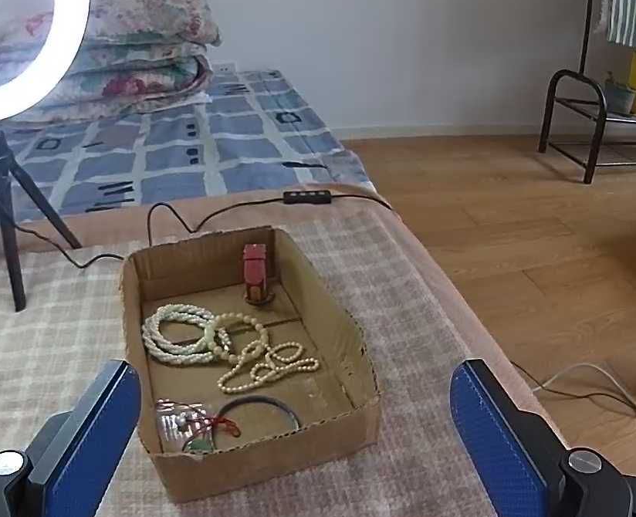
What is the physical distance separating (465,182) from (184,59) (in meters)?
0.972

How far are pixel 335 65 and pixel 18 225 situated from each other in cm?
136.6

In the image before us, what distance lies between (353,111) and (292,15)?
0.450 metres

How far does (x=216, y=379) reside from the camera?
395 millimetres

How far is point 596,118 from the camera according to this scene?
148.2 centimetres

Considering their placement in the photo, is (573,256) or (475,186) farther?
(475,186)

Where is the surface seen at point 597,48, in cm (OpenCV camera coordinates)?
(122.4, -88.5, 165.1)

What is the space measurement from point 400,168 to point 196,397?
138.6 cm

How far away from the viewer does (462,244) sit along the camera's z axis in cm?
121.1

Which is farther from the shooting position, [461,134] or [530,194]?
[461,134]

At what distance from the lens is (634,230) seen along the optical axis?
1.282m

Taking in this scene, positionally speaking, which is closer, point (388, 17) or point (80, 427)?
point (80, 427)

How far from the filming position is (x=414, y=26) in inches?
65.02

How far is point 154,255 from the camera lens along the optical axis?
1.528 feet

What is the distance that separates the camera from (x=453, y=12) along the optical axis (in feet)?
5.400

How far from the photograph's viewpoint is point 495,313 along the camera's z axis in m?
0.975

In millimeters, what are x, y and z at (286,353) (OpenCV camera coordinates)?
(-28, 86, 423)
